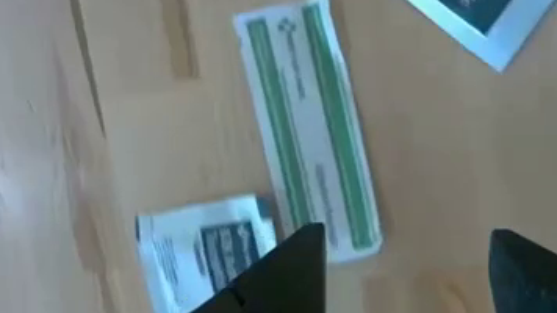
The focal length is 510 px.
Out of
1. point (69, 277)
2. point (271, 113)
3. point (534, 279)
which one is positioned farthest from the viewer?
point (69, 277)

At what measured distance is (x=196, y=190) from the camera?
192mm

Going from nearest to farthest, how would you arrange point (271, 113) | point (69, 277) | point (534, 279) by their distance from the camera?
point (534, 279)
point (271, 113)
point (69, 277)

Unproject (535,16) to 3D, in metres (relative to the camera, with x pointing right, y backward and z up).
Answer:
(0.078, -0.144, 0.043)

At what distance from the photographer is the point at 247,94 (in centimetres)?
18.1

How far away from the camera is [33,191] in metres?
0.218

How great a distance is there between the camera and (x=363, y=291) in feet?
0.561

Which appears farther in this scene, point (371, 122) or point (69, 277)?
point (69, 277)

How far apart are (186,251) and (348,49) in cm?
9.3

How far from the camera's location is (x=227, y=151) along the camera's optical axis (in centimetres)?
18.6

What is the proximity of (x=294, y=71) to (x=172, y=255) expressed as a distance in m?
0.082

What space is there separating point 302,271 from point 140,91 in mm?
133

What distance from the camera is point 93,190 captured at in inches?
8.19

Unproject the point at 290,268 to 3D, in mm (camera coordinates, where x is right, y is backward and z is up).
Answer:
(2, -85, -18)

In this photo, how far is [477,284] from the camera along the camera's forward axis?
0.157m

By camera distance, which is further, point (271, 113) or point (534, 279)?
point (271, 113)

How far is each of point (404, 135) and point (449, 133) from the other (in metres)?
0.015

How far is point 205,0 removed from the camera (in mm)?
185

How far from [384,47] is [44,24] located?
132mm

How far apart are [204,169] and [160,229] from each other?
0.029 meters

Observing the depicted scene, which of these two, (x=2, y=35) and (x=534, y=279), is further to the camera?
(x=2, y=35)

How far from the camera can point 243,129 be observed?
7.21 inches

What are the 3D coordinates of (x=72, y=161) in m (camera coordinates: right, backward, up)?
(-0.077, -0.210, -0.002)
